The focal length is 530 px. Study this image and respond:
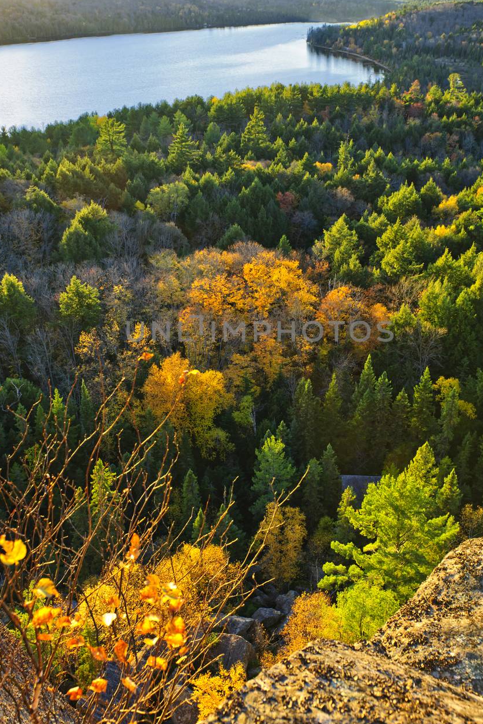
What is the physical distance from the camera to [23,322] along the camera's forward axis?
3375 centimetres

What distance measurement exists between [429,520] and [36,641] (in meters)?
18.3

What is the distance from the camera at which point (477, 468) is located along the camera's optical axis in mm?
29635

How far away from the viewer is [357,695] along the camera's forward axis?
3.86 metres

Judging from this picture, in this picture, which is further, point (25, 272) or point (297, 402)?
point (25, 272)

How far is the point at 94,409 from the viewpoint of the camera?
29.3 metres

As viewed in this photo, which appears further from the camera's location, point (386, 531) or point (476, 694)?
point (386, 531)

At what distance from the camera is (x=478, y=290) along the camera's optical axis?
38654 millimetres

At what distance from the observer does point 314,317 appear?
38.0 metres

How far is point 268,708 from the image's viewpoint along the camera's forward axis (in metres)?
3.67

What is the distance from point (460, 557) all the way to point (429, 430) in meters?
24.4

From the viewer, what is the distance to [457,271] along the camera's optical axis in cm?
4115

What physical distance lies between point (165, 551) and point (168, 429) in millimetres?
17152

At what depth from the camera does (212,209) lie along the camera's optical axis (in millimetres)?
52542

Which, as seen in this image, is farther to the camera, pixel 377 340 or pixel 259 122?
pixel 259 122

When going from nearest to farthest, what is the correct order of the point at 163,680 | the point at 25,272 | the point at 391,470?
the point at 163,680, the point at 391,470, the point at 25,272

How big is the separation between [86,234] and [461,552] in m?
38.4

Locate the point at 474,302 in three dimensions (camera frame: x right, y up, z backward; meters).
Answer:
(17.18, 4.43, -38.51)

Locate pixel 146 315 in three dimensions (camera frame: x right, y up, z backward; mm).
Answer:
(-6491, 3194, -36240)

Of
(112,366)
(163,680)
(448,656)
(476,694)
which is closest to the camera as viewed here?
(163,680)

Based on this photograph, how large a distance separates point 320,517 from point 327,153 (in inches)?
2473

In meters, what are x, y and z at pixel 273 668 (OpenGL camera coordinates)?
(0.25, -2.31, -4.17)

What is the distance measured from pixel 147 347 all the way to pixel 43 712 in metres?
25.1
